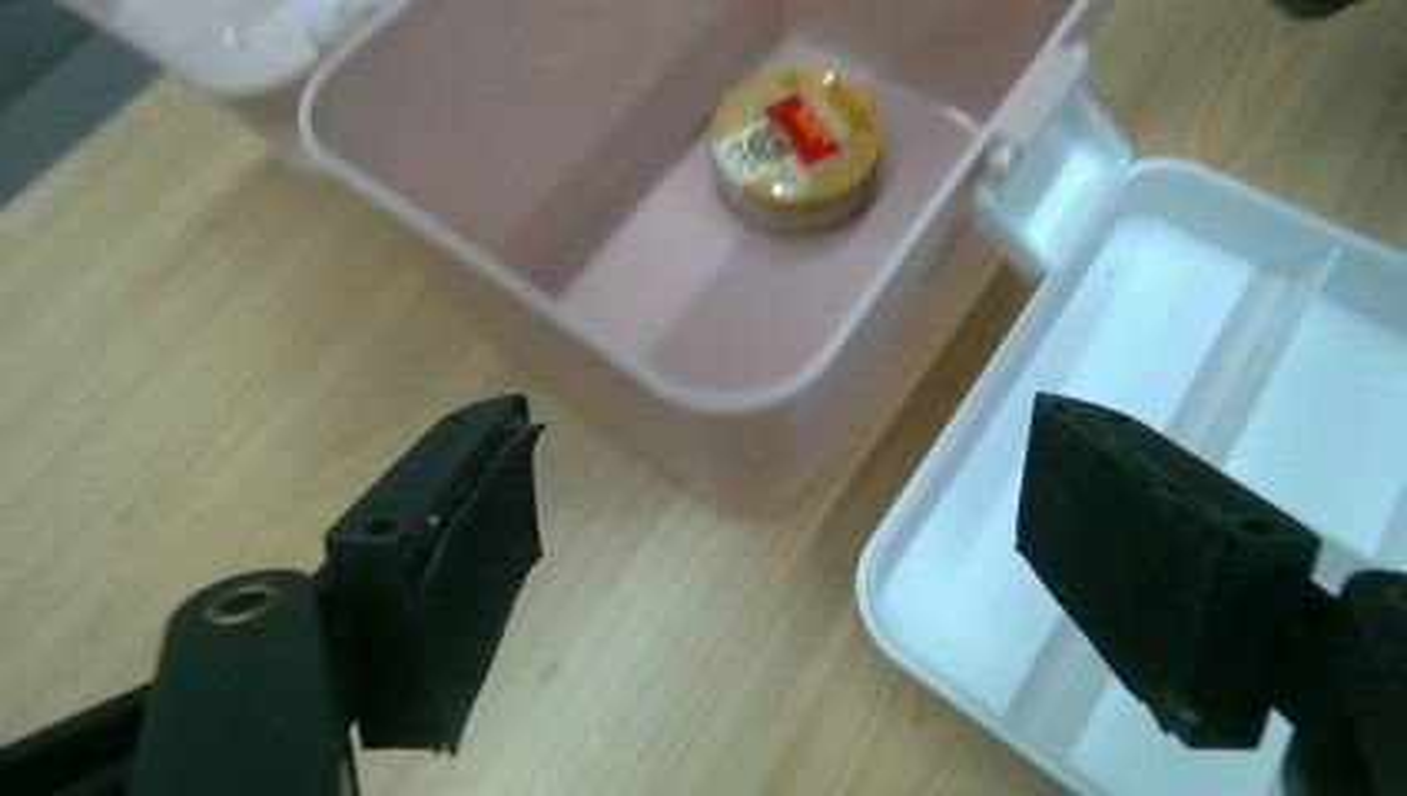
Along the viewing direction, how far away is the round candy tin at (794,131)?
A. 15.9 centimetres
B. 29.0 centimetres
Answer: B
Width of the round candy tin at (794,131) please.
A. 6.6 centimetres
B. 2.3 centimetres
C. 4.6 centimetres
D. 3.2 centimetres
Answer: A
